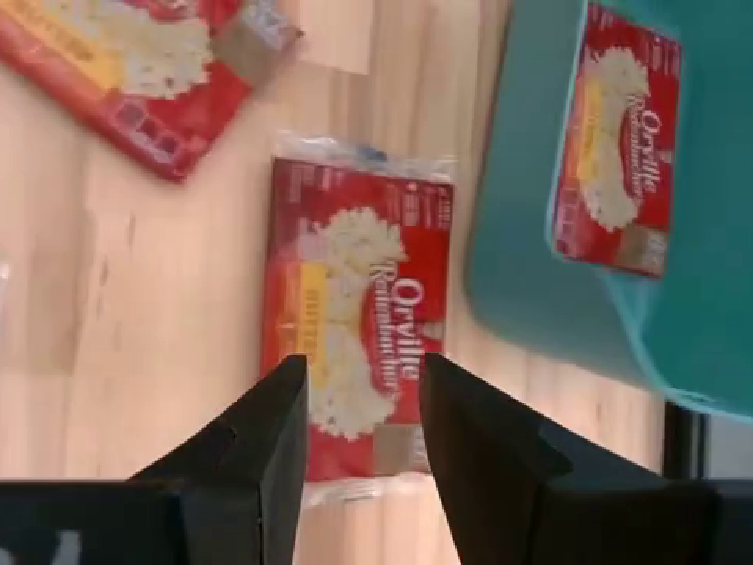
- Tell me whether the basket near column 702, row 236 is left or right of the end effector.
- right
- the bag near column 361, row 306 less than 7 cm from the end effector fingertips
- no
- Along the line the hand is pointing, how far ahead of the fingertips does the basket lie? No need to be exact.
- roughly 22 cm
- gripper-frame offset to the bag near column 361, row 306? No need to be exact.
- right: 1 cm, down: 5 cm, forward: 14 cm
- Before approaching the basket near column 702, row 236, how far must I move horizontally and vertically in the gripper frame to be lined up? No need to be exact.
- right: 23 cm, down: 3 cm
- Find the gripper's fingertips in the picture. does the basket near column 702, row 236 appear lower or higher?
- higher
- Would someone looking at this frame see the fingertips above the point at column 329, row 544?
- yes
